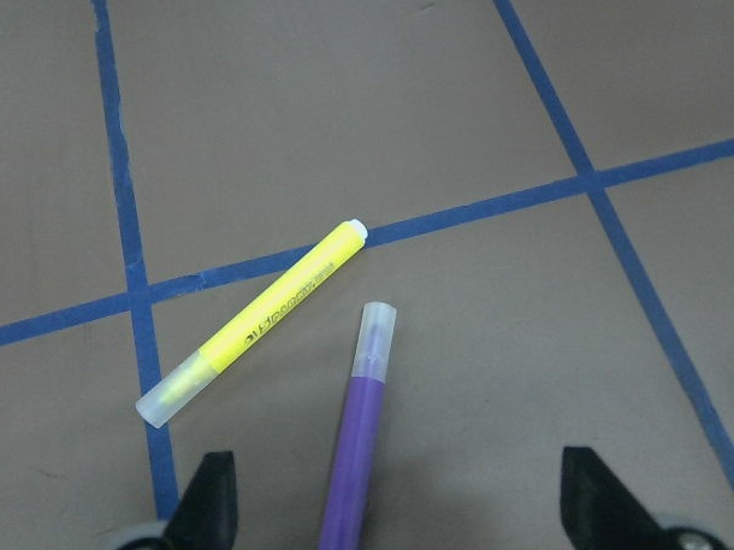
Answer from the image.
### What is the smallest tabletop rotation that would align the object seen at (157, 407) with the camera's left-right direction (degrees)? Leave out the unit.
43

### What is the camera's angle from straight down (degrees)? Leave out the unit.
20

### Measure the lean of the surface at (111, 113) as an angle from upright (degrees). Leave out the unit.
90

